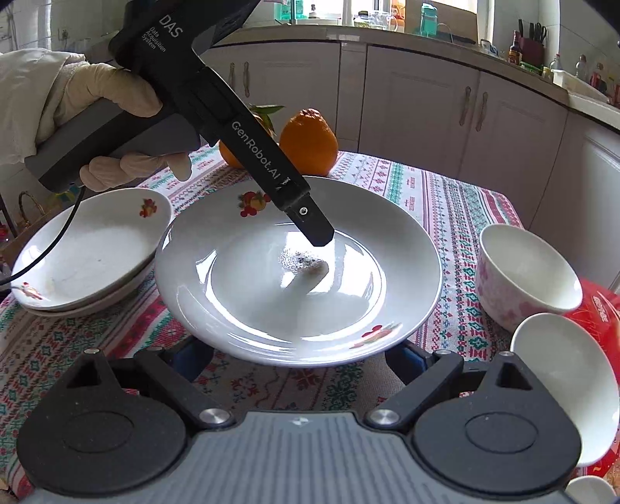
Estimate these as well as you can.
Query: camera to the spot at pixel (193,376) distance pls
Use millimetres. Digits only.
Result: 107
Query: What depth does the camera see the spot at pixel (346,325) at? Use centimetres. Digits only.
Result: 14.8
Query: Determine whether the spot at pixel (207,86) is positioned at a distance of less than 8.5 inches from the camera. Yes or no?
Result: yes
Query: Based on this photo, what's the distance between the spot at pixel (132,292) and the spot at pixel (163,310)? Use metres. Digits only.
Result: 0.041
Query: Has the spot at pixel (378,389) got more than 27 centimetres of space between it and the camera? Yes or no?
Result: no
